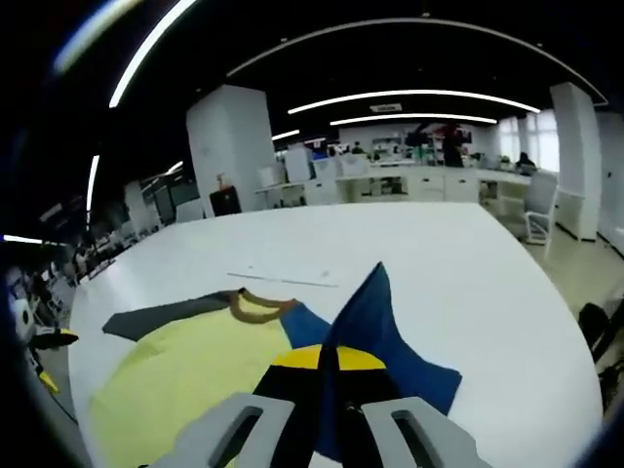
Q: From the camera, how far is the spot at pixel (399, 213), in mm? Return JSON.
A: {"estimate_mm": 702}
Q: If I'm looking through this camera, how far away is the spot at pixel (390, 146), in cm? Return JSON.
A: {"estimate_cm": 563.7}
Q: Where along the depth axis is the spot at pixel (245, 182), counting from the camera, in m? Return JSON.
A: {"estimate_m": 2.659}
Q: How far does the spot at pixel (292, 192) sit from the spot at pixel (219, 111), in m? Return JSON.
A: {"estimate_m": 1.738}
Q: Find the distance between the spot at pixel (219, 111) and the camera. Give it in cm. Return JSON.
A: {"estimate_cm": 218.2}
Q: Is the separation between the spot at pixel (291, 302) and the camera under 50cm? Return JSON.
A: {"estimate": true}
